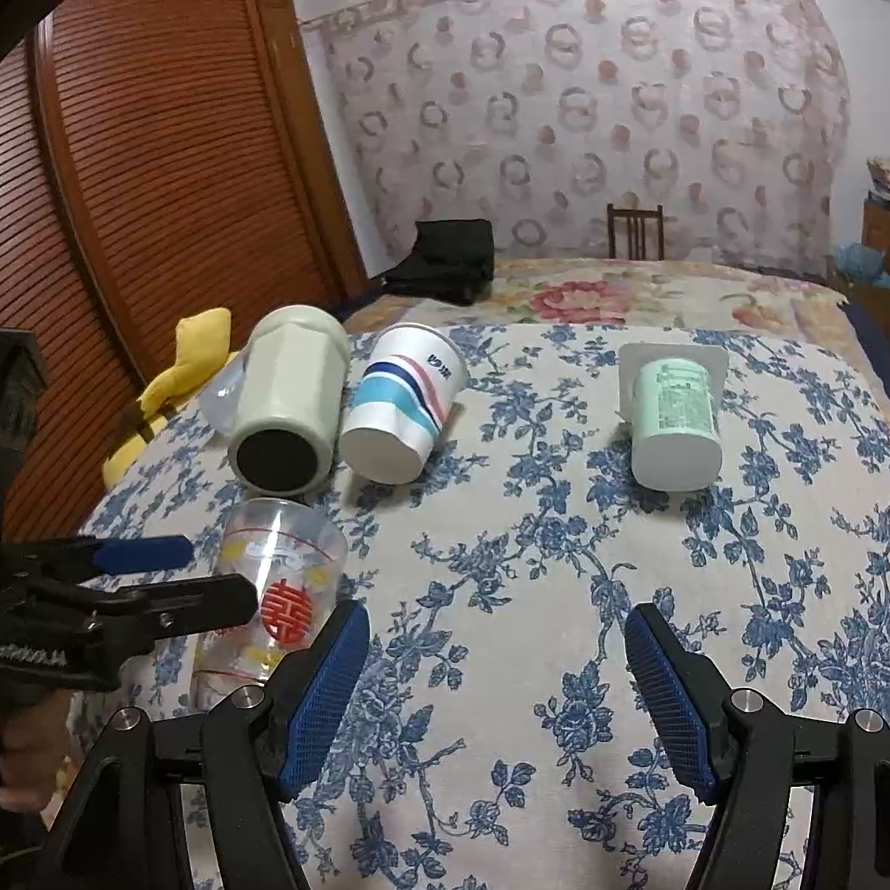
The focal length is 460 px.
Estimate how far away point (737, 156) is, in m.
1.290
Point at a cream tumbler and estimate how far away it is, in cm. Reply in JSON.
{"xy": [297, 351], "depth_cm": 28.1}
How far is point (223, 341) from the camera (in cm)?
68.1
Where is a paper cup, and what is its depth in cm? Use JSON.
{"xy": [416, 374], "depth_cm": 25.8}
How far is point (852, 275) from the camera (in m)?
1.160
